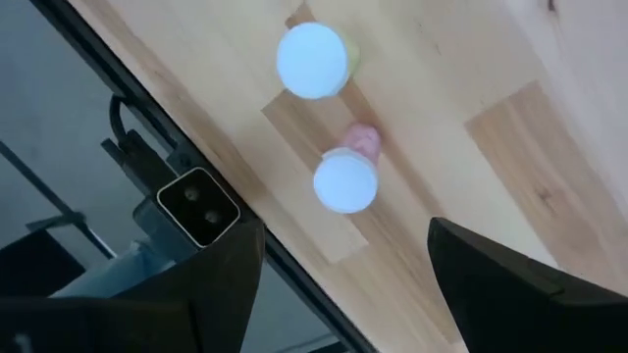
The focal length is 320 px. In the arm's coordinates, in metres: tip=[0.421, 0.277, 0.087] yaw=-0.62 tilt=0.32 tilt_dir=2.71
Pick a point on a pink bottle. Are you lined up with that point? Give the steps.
Pink bottle: pixel (345, 181)
Where the gripper would land: (358, 203)
Offset right in the picture ≈ -0.006 m
Offset up in the picture ≈ 0.008 m
Picture right, in the arm's axes = (cos(yaw), sin(yaw)) = (cos(-0.62), sin(-0.62)) = (0.814, -0.581)
Picture up, in the arm's axes = (-sin(yaw), cos(yaw)) = (0.581, 0.814)
Move = offset right * picture right + offset up * picture up = -0.006 * (0.814, -0.581) + 0.008 * (0.581, 0.814) = (0.000, 0.010) m
Target = tip + move = (0.421, 0.277) + (0.000, 0.010) = (0.421, 0.287) m
Distance to move = sqrt(0.000^2 + 0.010^2) = 0.010 m
Lined up (within 0.02 m)? 0.010 < 0.02, so yes
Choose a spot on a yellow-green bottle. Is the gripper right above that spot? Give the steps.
Yellow-green bottle: pixel (312, 61)
Where the gripper would land: (358, 203)
Offset right in the picture ≈ -0.020 m
Offset up in the picture ≈ 0.053 m
Picture right, in the arm's axes = (cos(yaw), sin(yaw)) = (cos(-0.62), sin(-0.62)) = (0.814, -0.581)
Picture up, in the arm's axes = (-sin(yaw), cos(yaw)) = (0.581, 0.814)
Move = offset right * picture right + offset up * picture up = -0.020 * (0.814, -0.581) + 0.053 * (0.581, 0.814) = (0.015, 0.055) m
Target = tip + move = (0.421, 0.277) + (0.015, 0.055) = (0.436, 0.332) m
Distance to move = sqrt(0.015^2 + 0.055^2) = 0.057 m
Lined up (within 0.02 m)? 0.057 >= 0.02, so no
